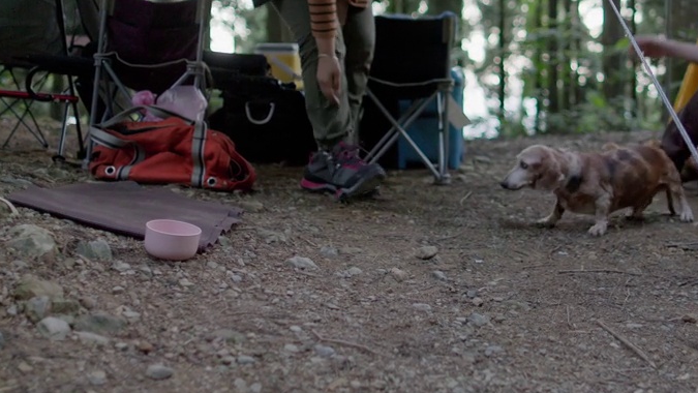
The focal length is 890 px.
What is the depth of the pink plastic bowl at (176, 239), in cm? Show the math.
Edge pixels: (143, 239), (200, 239)
Actual span ~ 17.1 cm
Span in pixels = 200 - 143 = 57 px
Depth = focal length * actual span / span in pixels = 890 * 17.1 / 57 = 267.0 cm
